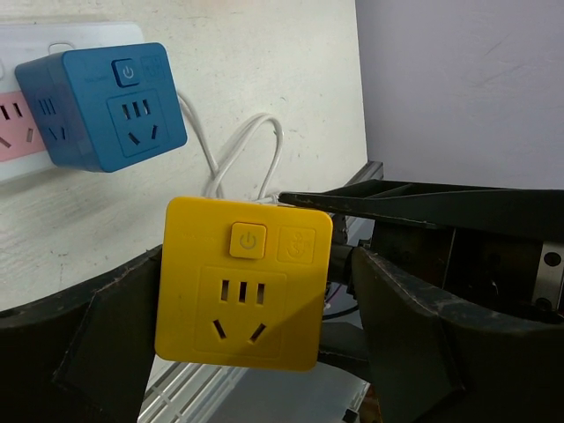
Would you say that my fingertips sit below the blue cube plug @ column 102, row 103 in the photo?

Yes

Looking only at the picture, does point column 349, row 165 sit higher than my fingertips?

Yes

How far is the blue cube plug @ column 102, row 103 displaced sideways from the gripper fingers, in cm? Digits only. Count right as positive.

-8

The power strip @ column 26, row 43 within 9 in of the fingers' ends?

Yes

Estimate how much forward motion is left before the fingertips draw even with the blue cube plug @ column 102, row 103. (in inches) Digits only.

3

